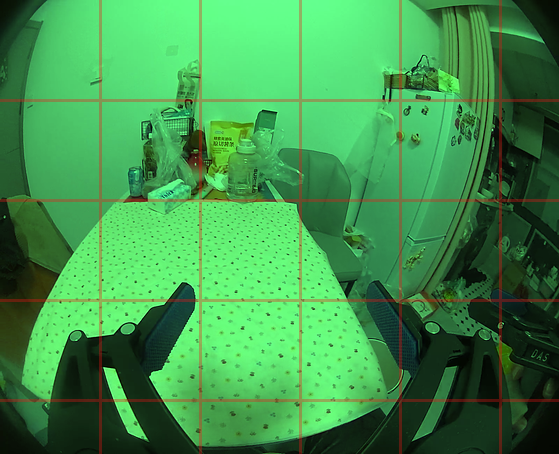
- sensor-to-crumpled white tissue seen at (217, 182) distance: 88.8 centimeters
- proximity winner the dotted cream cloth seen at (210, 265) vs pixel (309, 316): Pixel (309, 316)
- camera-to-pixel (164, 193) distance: 62.1 centimeters
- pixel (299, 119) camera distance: 113.4 centimeters
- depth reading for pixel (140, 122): 90.0 centimeters
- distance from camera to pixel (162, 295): 35.7 centimeters
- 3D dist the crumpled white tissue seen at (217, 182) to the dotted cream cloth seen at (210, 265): 52.1 centimeters
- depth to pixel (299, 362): 28.6 centimeters
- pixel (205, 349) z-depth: 28.3 centimeters
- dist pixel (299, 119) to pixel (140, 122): 91.3 centimeters
